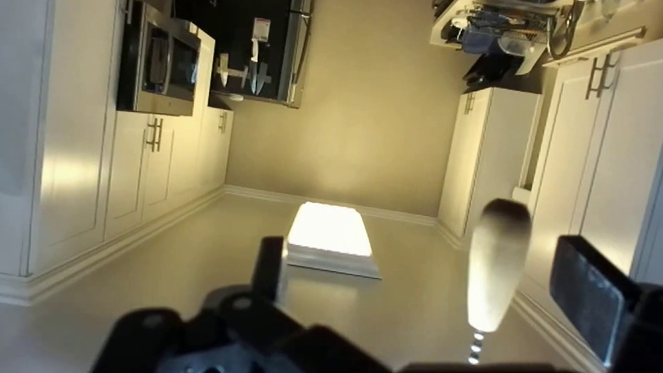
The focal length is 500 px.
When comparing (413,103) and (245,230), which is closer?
(245,230)

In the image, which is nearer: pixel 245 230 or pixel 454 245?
pixel 245 230

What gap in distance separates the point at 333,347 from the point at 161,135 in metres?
2.379

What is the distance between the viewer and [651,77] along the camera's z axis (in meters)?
1.597

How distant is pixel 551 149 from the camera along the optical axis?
2.240 metres

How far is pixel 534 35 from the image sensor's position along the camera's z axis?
301.0 cm

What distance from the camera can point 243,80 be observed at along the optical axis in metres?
3.247

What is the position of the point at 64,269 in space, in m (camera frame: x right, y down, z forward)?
(-0.861, 0.270, 1.612)

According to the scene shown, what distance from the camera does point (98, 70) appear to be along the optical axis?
1.664 meters

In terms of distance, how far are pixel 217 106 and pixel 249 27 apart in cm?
53.9

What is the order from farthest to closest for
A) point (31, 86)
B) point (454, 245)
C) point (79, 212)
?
point (454, 245) → point (79, 212) → point (31, 86)

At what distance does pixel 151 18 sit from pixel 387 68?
2106 millimetres

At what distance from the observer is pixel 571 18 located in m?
2.814

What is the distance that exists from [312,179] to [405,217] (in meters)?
0.767

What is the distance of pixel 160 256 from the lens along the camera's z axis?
2.070 metres

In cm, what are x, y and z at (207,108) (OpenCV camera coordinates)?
(-72.7, -45.5, 297.5)

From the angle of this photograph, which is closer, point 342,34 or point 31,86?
point 31,86

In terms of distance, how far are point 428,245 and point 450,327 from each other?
132.8 centimetres

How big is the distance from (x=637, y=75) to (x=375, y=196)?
90.59 inches

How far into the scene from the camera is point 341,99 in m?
3.722

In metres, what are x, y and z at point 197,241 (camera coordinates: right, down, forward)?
(-0.638, 0.262, 2.390)

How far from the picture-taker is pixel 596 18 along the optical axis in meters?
2.592

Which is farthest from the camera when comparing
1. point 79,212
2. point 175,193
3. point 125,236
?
point 175,193
